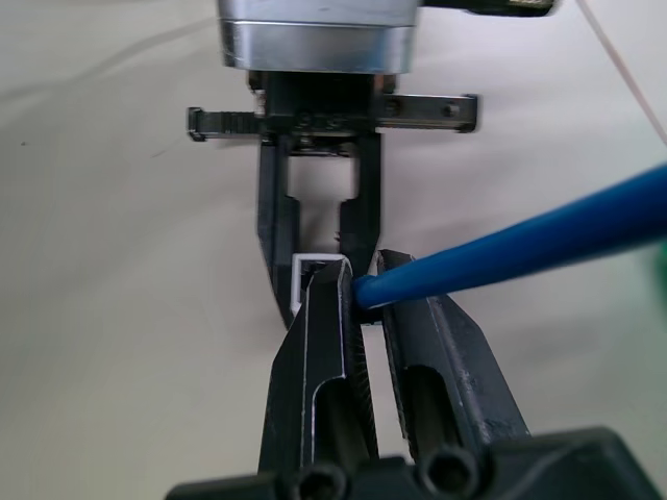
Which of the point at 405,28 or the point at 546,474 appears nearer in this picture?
the point at 546,474

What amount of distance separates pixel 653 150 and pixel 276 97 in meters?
0.228

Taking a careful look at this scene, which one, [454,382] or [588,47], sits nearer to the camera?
[454,382]

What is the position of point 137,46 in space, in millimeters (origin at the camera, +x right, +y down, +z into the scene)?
(-110, -118, 235)

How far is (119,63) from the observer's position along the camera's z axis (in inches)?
9.09

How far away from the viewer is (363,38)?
95 millimetres

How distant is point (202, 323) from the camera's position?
0.613 feet

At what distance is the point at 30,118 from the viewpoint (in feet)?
0.713

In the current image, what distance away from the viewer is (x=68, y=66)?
22.9 cm

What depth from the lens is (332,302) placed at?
0.080 meters

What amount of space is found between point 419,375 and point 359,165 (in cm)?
10.6

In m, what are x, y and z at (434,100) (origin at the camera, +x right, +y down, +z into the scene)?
(0.041, -0.057, 0.157)

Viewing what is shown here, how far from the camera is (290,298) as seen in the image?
154 millimetres

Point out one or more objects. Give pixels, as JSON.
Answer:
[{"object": "blue cable", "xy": [501, 246]}]

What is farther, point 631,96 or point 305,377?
point 631,96

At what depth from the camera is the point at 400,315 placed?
2.88 inches

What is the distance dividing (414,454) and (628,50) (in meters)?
0.302

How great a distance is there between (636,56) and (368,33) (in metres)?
0.251
